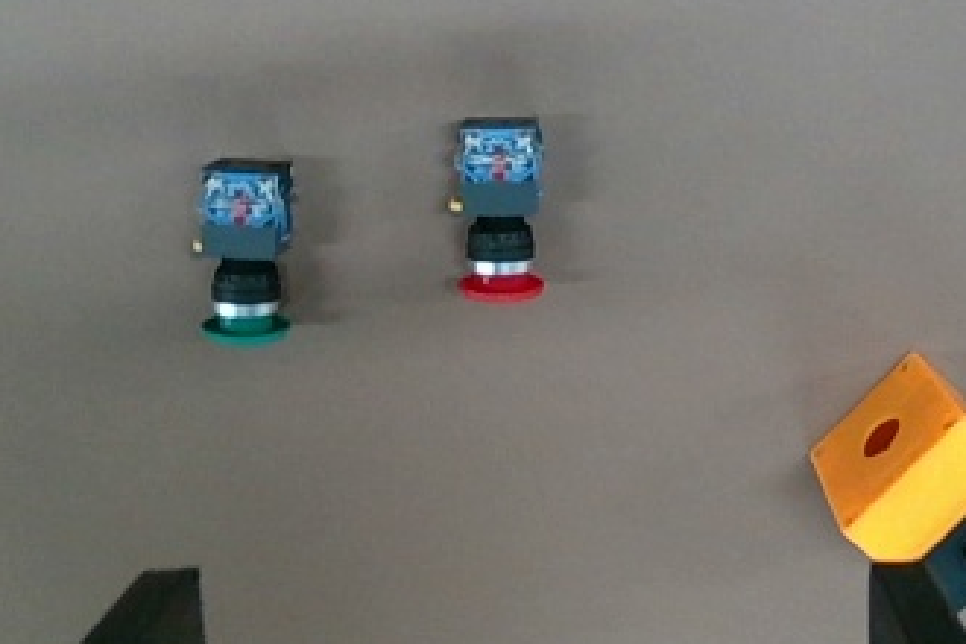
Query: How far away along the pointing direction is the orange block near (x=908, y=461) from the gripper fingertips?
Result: About 11.7 in.
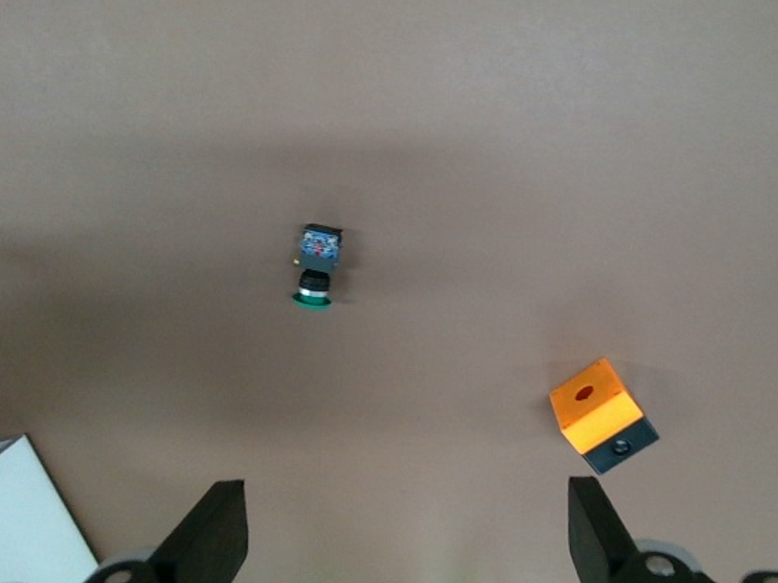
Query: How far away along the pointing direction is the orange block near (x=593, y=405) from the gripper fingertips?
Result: About 13.7 in.
